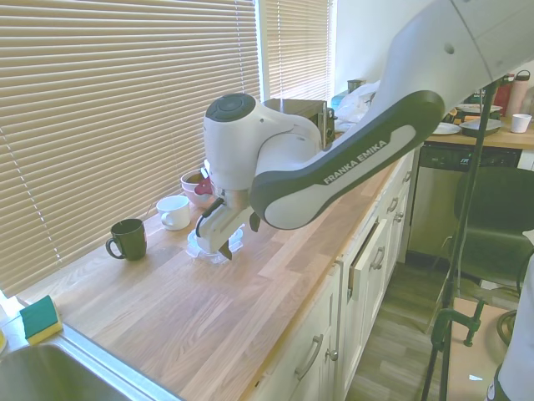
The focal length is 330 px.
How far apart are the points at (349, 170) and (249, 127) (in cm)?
15.0
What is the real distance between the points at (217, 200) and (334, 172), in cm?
23.5
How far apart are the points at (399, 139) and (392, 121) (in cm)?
2.5
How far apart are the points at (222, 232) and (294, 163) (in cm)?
22.2
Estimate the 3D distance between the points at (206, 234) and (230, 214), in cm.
5.5
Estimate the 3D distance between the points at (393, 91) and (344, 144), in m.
0.07
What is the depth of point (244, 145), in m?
0.46
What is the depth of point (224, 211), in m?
0.56
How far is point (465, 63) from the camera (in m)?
0.33
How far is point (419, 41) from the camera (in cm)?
34.4
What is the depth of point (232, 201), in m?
0.55
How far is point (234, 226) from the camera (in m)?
0.62
